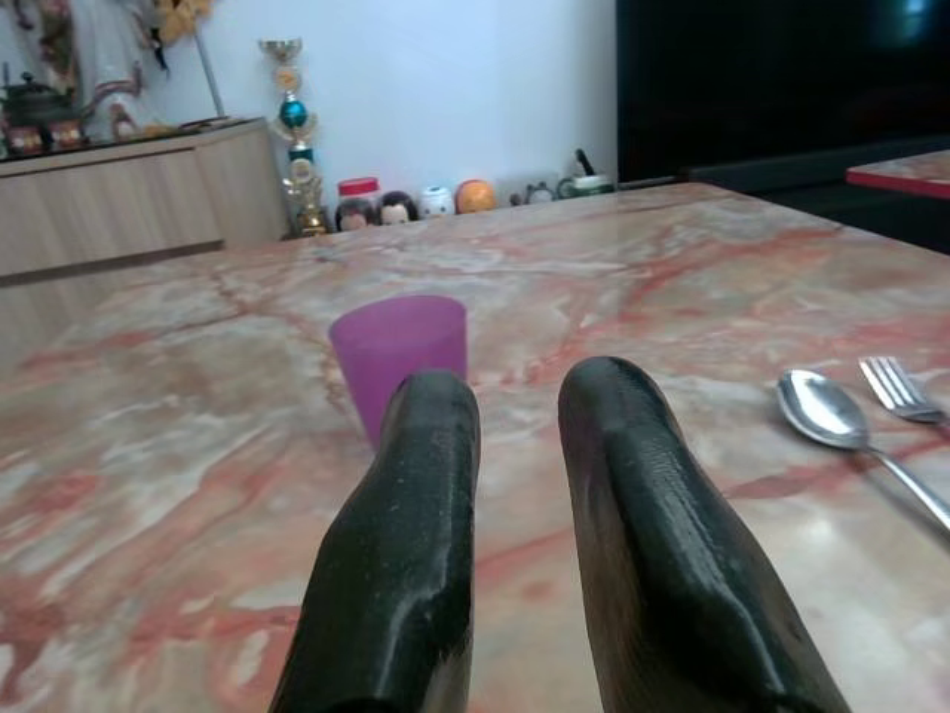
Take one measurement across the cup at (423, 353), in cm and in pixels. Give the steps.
Real size ~ 6.6 cm
Opposite edges: (347, 384), (466, 337)
Apparent size = sqrt((466 - 347)**2 + (384 - 337)**2) = 128 px
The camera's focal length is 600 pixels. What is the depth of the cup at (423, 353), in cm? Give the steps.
Distance = focal length * real size / apparent size = 600 * 6.6 / 128 = 30.9 cm
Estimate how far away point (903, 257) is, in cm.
55.5
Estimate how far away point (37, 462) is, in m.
0.400
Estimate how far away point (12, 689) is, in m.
0.238
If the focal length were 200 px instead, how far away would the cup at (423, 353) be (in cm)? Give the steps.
Distance = focal length * real size / apparent size = 200 * 6.6 / 128 = 10.3 cm
